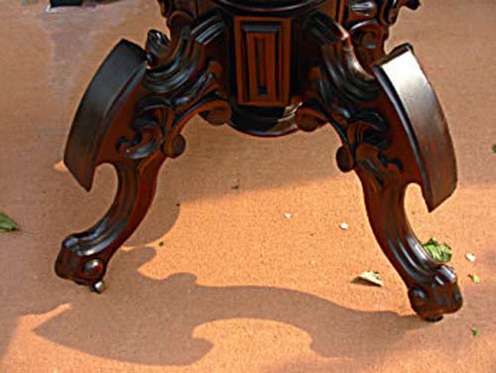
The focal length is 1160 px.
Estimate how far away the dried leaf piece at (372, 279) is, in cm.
171.5
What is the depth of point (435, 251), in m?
1.74
